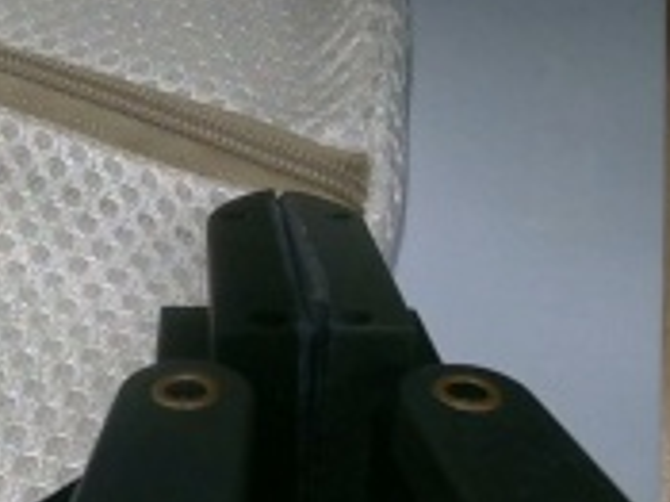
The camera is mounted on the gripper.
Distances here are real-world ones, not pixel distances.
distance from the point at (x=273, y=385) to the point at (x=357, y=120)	58 millimetres
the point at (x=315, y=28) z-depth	138 millimetres
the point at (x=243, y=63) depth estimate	132 millimetres
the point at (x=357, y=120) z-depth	125 millimetres
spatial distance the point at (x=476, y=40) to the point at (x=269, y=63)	39 millimetres
